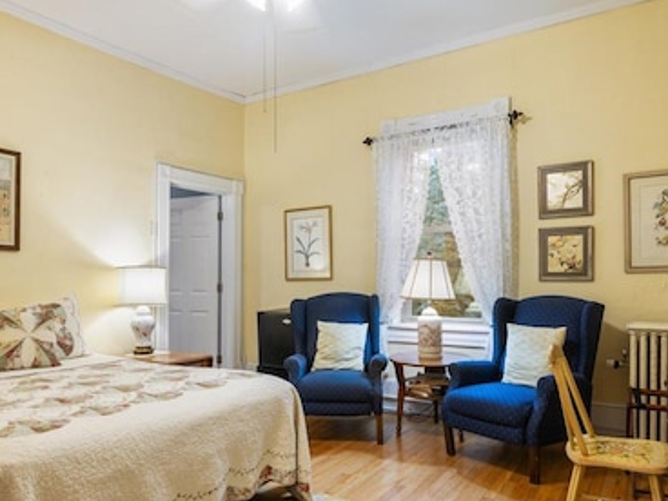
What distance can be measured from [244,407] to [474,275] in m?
2.43

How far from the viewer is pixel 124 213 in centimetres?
441

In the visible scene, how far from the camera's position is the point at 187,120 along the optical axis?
503 centimetres

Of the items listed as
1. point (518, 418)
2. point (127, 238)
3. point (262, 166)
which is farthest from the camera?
point (262, 166)

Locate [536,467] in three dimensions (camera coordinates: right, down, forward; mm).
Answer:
(1144, 1237, 3037)

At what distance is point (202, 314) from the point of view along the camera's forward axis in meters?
5.48

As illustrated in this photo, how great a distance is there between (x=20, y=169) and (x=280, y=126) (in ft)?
8.05

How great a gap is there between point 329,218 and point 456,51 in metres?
1.75

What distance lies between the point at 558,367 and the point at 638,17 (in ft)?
9.19

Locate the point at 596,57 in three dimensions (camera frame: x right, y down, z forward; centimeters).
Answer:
(183, -134, 395)

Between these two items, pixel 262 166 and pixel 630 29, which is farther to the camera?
pixel 262 166

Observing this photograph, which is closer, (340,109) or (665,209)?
(665,209)

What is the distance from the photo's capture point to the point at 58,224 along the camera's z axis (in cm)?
396

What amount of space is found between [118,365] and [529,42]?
3.69 m

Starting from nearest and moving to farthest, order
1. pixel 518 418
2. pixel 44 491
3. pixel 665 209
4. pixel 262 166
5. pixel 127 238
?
pixel 44 491 → pixel 518 418 → pixel 665 209 → pixel 127 238 → pixel 262 166

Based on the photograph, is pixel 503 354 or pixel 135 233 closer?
pixel 503 354

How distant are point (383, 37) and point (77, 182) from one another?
8.59 feet

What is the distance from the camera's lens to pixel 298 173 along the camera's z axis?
208 inches

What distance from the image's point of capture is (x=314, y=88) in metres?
5.23

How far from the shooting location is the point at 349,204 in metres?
4.97

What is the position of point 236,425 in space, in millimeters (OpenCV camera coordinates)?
(-435, 782, 2341)

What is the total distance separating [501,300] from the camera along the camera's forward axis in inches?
153

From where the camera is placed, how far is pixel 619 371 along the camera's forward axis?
12.3 feet
